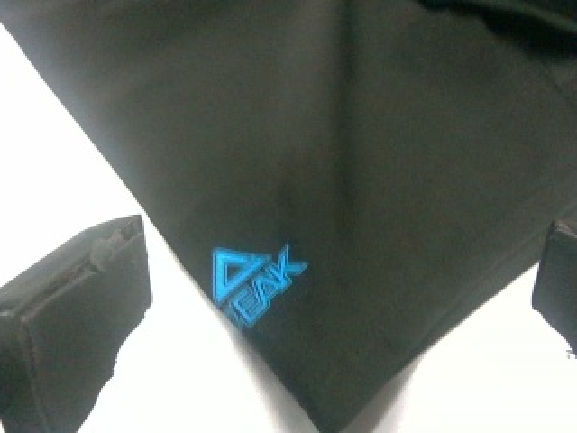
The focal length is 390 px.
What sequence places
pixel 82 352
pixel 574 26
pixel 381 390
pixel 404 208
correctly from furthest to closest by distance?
1. pixel 574 26
2. pixel 404 208
3. pixel 381 390
4. pixel 82 352

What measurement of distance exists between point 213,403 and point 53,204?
92 mm

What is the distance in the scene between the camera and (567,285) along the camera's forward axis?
0.251 ft

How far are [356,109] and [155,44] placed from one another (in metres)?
0.097

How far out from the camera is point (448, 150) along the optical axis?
156 mm

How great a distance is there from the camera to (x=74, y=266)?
68 mm

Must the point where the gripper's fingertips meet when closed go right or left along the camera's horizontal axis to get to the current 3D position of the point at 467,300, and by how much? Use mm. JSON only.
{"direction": "right", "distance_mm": 47}

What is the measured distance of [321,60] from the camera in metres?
0.177

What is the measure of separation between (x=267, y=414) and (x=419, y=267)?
2.68 inches

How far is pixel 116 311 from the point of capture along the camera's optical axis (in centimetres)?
7.6

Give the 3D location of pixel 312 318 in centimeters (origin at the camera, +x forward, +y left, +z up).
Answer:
(12.4, -0.8, -3.2)

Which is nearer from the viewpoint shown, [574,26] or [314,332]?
[314,332]

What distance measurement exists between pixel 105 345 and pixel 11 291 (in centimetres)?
1.9

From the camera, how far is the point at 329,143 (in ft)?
0.514

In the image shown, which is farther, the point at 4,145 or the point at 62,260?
the point at 4,145

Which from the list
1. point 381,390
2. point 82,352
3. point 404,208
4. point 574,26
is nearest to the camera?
point 82,352

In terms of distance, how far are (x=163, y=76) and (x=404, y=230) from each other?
0.121 m

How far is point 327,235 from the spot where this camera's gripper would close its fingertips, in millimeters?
25

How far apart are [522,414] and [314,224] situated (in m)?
0.088

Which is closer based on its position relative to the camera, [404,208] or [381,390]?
[381,390]

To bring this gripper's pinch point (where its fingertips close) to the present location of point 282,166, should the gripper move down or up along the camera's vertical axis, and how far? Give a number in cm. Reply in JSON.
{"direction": "up", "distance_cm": 2.7}

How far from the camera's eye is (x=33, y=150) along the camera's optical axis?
0.157 metres

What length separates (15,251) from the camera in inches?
5.44

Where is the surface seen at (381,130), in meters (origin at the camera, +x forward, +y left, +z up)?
(0.160, -0.038, 0.035)

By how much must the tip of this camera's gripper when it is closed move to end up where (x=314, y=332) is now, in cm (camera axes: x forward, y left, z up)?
(0.9, 0.6, -2.9)

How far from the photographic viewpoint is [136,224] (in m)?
0.087

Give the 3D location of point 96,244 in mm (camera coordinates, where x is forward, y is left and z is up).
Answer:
(75, 36, -5)
